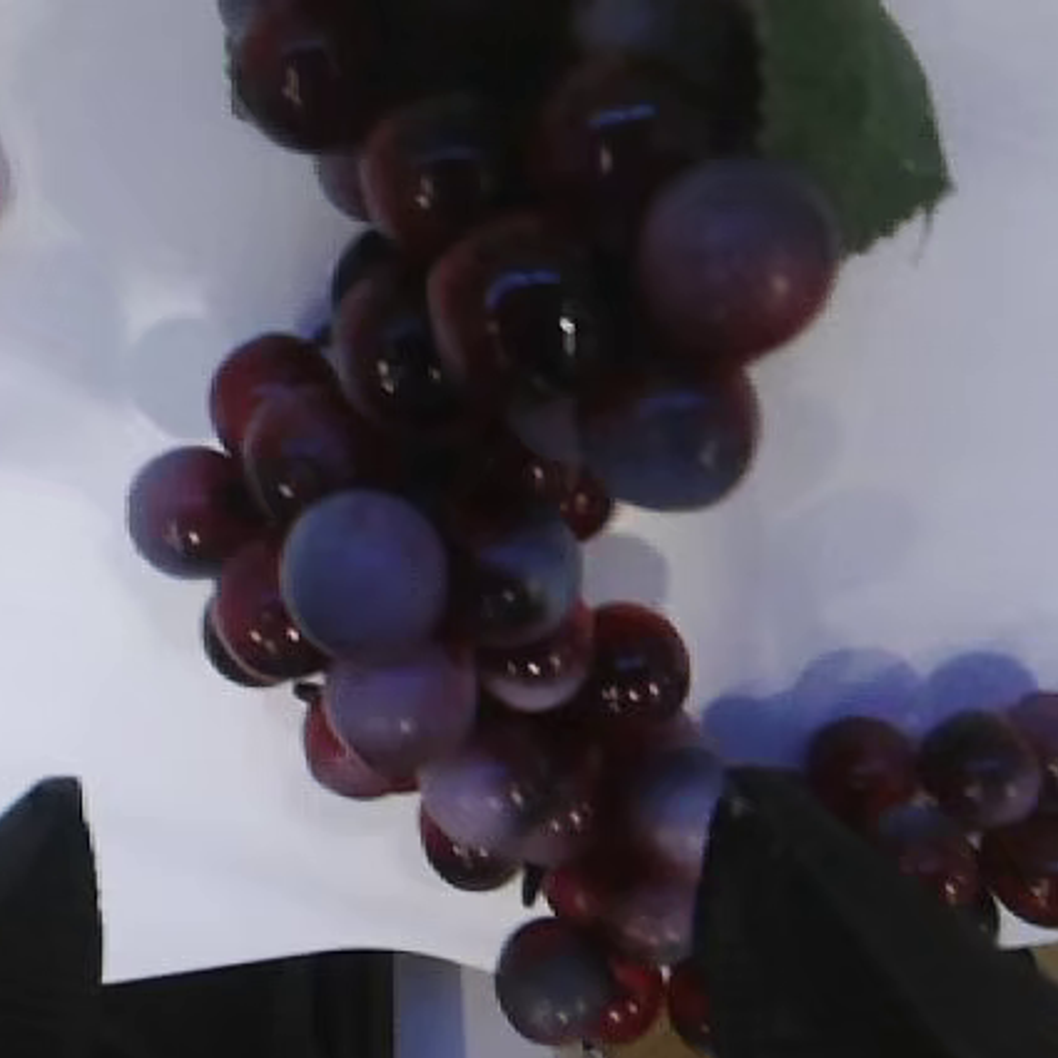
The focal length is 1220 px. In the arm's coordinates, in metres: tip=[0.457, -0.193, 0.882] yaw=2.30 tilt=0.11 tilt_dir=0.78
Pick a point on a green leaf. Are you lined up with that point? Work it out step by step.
Green leaf: at (852, 118)
Spot straight below the gripper: (389, 676)
Gap right in the picture ≈ 0.046 m
Gap up in the picture ≈ 0.059 m
Picture right, in the arm's axes = (cos(yaw), sin(yaw)) = (cos(2.30), sin(2.30)) = (-0.666, 0.746)
Picture up, in the arm's axes = (-sin(yaw), cos(yaw)) = (-0.746, -0.666)
Move = gap right × picture right + gap up × picture up = 0.046 × (-0.666, 0.746) + 0.059 × (-0.746, -0.666) = (-0.075, -0.005) m
New position = tip + move = (0.457, -0.193) + (-0.075, -0.005) = (0.382, -0.198) m
Distance to move = √((-0.075)² + (-0.005)²) = 0.075 m
Lined up (within 0.02 m)? 0.075 ≥ 0.02, so no
